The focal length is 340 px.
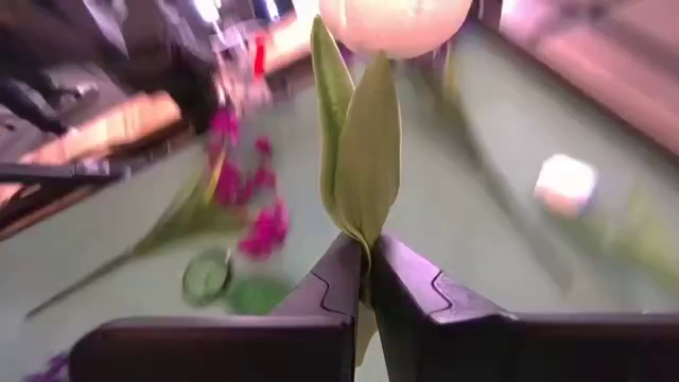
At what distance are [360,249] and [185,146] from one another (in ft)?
1.447

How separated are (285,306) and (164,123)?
1.689 ft

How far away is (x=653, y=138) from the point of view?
0.331 m

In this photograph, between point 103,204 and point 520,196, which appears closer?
point 520,196

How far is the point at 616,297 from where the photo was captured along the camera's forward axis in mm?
272

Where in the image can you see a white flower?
(395, 19)

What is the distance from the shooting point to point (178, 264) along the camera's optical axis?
1.234 ft

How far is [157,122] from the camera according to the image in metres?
0.506

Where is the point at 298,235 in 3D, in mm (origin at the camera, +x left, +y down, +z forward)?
(42, 49, 364)

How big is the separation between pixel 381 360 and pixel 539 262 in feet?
0.528

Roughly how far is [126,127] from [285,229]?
33.6 centimetres

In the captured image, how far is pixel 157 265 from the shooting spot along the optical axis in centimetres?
38.1

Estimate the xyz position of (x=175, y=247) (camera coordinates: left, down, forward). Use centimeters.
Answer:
(18.4, 6.8, 38.8)

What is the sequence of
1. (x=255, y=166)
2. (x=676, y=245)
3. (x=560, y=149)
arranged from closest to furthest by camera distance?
(x=676, y=245) → (x=560, y=149) → (x=255, y=166)

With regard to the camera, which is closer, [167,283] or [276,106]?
[167,283]

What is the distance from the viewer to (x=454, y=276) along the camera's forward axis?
309mm

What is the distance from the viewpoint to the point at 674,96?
0.354m

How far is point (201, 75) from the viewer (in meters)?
0.393
